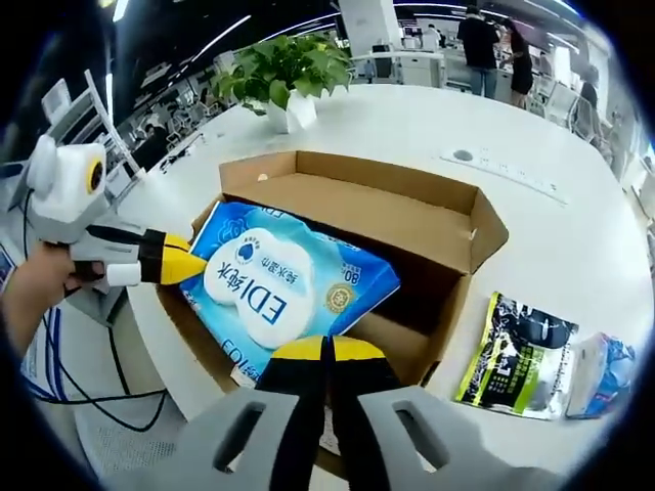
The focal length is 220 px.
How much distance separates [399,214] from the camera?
21.2 centimetres

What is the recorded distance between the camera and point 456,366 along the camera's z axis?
151mm

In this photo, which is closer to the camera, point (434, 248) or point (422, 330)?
point (434, 248)

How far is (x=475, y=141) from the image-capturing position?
1.167ft

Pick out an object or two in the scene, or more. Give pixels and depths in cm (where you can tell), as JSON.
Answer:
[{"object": "round table port", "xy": [463, 155], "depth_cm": 33.2}, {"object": "open brown shoe box", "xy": [409, 205], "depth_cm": 24.6}, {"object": "black-and-green packet", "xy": [517, 358]}, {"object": "potted plant", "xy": [287, 72], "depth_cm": 39.3}]

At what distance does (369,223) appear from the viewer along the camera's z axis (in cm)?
18.3

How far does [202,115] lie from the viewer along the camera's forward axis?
4.503 metres

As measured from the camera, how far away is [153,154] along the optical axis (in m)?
1.748

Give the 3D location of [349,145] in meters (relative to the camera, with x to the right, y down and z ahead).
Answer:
(0.047, -0.207, 0.431)

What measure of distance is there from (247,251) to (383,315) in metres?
0.143

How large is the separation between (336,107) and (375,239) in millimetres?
658

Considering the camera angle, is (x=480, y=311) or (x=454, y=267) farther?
(x=480, y=311)

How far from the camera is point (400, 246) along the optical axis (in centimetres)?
14.8

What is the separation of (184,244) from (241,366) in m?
0.120

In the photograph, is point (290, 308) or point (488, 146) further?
point (488, 146)

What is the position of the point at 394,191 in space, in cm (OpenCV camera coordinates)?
(9.3, -7.0, 28.6)

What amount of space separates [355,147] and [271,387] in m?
0.444

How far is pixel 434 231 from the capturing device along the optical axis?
177 mm
